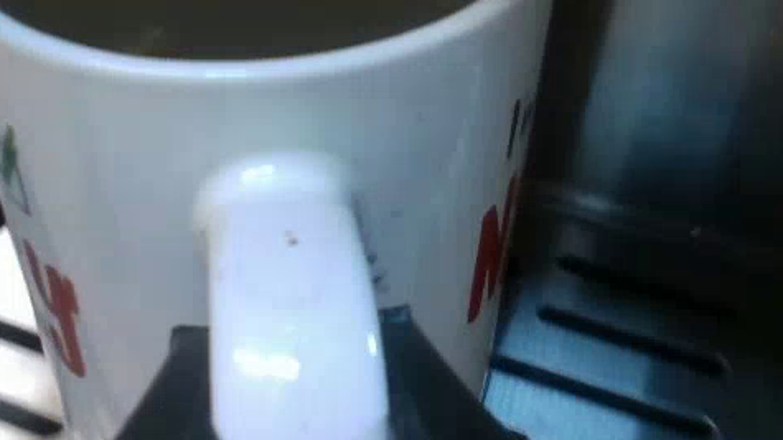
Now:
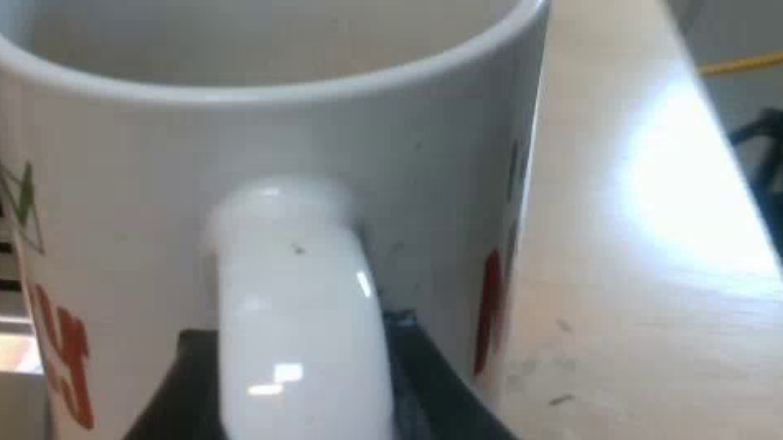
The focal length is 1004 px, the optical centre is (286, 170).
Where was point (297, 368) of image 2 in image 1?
moved
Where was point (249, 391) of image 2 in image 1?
moved
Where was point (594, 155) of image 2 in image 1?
out of view
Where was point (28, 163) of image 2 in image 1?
moved
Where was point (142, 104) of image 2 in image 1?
moved
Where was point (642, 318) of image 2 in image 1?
out of view
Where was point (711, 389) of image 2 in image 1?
out of view
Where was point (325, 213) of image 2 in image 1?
moved
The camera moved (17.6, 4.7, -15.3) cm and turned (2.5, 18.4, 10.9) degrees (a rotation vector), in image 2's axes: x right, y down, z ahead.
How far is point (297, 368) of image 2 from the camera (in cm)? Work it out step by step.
Same point in image 1: it moved, so can't triangulate
Depth by eye: about 9.1 cm
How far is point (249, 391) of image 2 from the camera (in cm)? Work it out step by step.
Same point in image 1: it moved, so can't triangulate
Depth by eye: about 9.0 cm
